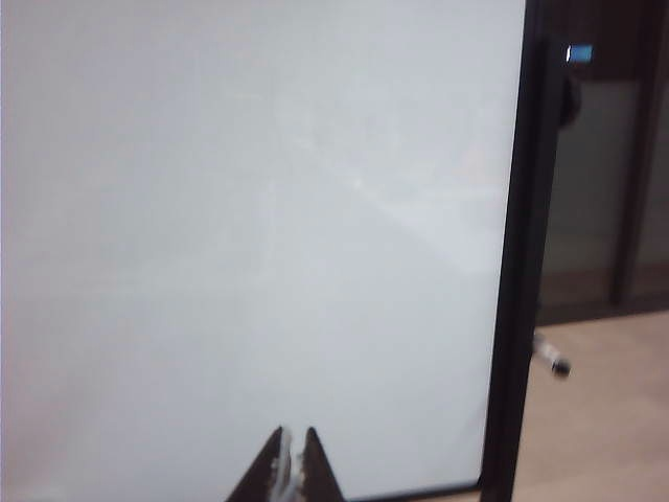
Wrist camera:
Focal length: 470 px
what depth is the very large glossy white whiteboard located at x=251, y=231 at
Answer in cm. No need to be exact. Approximately 44 centimetres.
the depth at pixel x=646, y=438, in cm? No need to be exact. That's 164 centimetres.
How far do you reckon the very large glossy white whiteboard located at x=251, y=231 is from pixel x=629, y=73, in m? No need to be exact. Close to 2.33 metres.
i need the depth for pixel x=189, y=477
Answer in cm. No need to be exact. 49 centimetres from the camera.
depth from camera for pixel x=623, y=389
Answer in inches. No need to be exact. I'd say 76 inches.
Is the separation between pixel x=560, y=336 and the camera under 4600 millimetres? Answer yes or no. Yes
